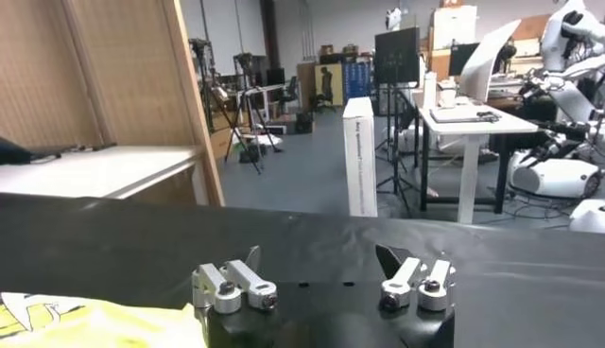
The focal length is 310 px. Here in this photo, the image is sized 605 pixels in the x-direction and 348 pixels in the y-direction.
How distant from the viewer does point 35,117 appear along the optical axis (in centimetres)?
156.5

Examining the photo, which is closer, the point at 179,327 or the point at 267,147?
the point at 179,327

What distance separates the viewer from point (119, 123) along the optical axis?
1674 mm

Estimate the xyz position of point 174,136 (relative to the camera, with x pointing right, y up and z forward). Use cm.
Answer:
(-67.3, 22.2, 161.0)

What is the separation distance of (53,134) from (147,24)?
0.79 metres

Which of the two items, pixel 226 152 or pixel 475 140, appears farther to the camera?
pixel 226 152

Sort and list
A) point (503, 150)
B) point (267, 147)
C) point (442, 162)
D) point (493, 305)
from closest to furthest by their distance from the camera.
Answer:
point (493, 305) → point (503, 150) → point (442, 162) → point (267, 147)

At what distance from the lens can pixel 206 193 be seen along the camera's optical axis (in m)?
1.45

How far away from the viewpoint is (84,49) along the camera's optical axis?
5.205ft

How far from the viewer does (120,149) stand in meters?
1.52

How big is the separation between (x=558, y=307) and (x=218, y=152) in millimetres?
4027

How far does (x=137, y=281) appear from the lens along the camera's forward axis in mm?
475

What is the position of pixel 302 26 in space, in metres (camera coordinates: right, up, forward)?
(-0.029, 3.111, 6.342)

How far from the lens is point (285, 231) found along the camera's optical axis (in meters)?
0.58

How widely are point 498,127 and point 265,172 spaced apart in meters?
2.67

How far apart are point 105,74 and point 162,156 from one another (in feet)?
2.24

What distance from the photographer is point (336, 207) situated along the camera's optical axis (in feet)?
8.42
